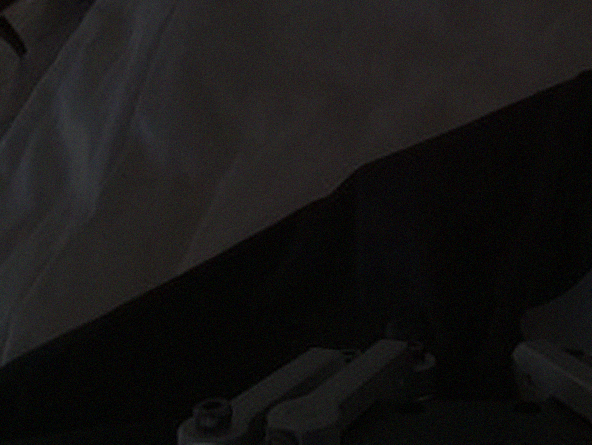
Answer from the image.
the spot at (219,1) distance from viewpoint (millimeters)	591
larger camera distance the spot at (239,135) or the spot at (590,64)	spot at (239,135)
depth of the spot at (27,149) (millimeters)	726
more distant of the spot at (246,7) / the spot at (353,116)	spot at (246,7)
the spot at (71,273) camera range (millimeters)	456
